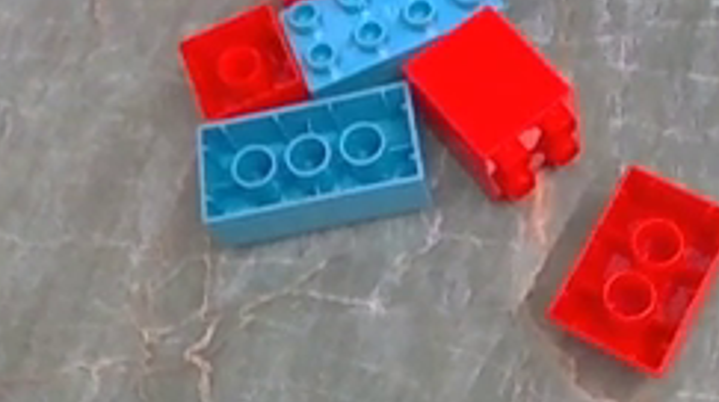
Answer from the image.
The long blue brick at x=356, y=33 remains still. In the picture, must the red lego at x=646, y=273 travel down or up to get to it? up
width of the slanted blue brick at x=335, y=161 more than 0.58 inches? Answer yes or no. yes
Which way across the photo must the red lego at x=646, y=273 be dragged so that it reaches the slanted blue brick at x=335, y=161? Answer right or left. left
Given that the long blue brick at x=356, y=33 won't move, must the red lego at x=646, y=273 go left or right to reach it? left
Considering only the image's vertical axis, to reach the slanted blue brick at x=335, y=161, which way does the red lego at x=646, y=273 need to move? up
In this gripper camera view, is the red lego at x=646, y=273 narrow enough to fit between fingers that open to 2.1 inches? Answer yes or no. yes
